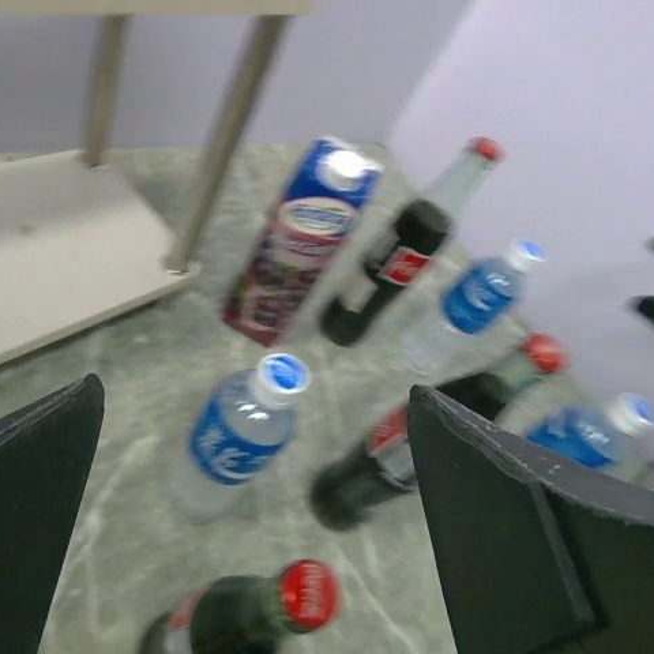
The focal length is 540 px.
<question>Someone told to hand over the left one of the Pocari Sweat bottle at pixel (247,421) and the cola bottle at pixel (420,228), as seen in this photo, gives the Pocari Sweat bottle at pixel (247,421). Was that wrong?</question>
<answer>No</answer>
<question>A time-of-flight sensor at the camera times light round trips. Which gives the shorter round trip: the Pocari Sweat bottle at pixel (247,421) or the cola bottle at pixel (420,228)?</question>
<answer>The Pocari Sweat bottle</answer>
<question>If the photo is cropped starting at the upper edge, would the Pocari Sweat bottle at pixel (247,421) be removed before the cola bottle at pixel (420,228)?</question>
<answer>No</answer>
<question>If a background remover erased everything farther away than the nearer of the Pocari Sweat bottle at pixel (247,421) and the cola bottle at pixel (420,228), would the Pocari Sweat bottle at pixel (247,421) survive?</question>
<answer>Yes</answer>
